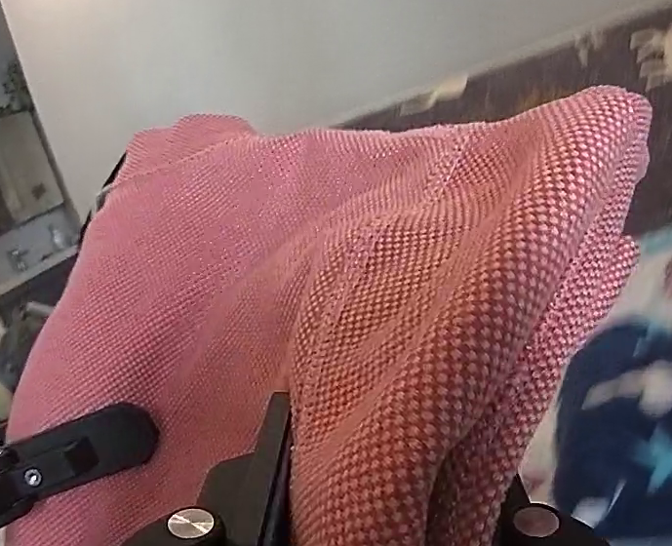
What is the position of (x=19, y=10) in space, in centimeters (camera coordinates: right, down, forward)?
(-120.9, -97.9, 189.8)

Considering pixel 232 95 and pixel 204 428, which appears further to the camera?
pixel 232 95

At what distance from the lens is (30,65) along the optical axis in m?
1.959

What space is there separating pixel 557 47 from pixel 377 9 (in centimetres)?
45.9

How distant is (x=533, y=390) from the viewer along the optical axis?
86 mm

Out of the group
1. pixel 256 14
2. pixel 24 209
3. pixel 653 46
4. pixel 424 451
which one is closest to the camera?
pixel 424 451

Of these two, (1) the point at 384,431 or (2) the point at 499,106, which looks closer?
(1) the point at 384,431

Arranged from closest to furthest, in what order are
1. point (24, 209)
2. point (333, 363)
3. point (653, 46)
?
point (333, 363), point (653, 46), point (24, 209)

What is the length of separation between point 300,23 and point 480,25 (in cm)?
47.4

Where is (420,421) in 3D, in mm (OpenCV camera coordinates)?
(12, 21, 81)

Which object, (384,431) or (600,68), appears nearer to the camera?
(384,431)

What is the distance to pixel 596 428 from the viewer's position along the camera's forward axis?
1.467ft

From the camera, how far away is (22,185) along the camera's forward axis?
3.838 metres

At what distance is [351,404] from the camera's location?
94 mm

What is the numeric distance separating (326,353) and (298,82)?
1.526 meters

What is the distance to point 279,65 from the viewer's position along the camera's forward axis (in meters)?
1.546

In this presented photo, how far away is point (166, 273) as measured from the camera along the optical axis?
181mm

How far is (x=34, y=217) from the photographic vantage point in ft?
12.629

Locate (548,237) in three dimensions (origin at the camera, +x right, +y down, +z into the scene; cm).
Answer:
(3.2, -0.5, 8.7)

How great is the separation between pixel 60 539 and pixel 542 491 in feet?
1.611

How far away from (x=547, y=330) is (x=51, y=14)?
223.9 cm

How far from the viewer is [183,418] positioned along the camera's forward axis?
0.163 m

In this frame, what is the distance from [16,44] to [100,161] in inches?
25.70
